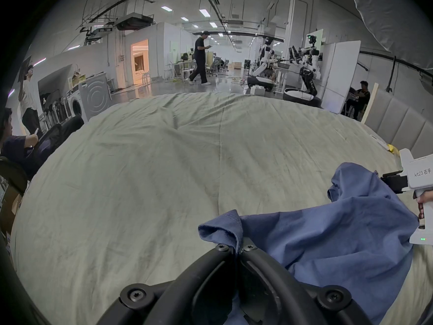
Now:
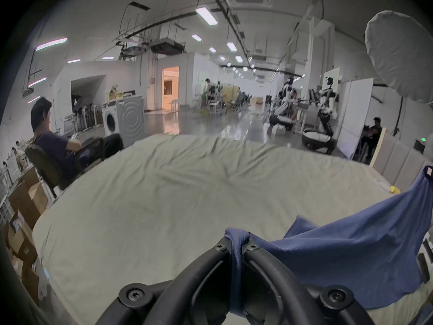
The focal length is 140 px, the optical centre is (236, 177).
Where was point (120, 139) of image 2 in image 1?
[82, 121]
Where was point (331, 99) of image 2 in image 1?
[313, 57]
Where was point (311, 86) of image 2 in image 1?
[292, 45]
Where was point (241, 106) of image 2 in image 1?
[217, 71]
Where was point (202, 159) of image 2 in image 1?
[151, 115]
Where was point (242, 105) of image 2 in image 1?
[218, 70]
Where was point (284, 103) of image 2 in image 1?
[263, 64]
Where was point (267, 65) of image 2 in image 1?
[245, 29]
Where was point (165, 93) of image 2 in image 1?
[137, 69]
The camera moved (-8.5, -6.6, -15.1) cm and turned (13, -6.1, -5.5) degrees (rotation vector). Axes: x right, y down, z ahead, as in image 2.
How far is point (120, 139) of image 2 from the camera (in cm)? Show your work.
Same point in image 1: (82, 121)
Lens distortion: too large to triangulate
Depth ~ 99.8 cm
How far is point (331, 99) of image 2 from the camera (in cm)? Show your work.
Same point in image 1: (313, 57)
Lens distortion: too large to triangulate
Depth ~ 189.9 cm
